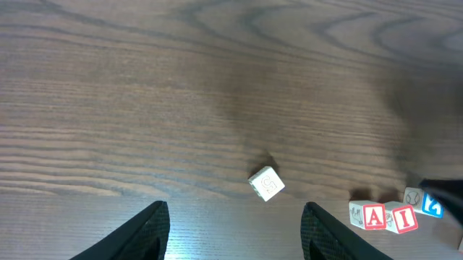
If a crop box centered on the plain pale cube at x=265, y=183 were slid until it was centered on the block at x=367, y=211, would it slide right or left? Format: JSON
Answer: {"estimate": "right"}
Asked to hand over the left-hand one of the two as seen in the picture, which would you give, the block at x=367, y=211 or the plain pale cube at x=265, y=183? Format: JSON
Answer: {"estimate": "the plain pale cube"}
